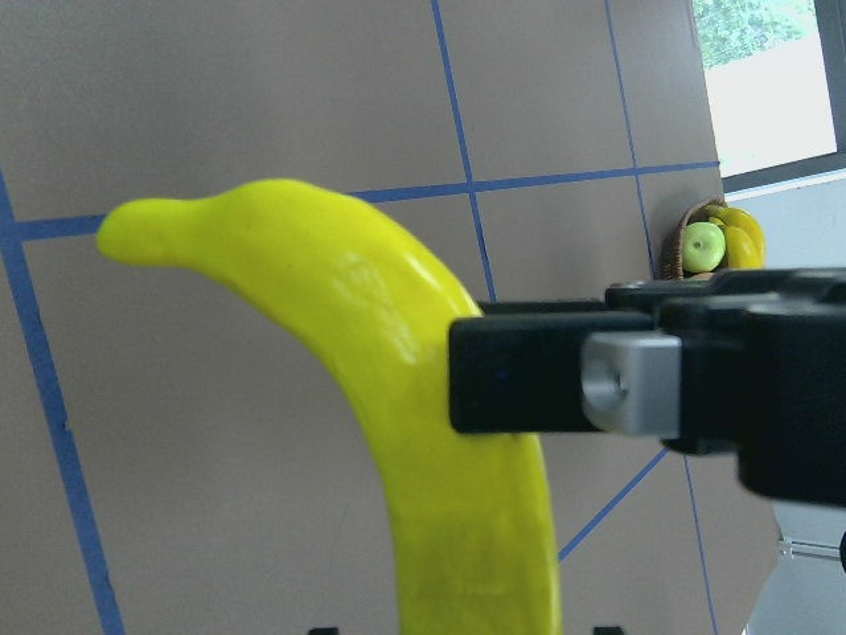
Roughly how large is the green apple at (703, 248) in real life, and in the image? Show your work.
Actual span: about 7.2 cm
Edge pixels: (703, 222), (703, 271)
Span in pixels = 271 - 222 = 49 px
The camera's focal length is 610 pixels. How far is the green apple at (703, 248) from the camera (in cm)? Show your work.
Depth = focal length * actual span / span in pixels = 610 * 7.2 / 49 = 89.6 cm
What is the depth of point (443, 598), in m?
0.131
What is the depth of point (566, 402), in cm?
11.5
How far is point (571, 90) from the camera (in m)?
0.760
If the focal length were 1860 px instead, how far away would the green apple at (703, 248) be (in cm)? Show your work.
Depth = focal length * actual span / span in pixels = 1860 * 7.2 / 49 = 273.3 cm
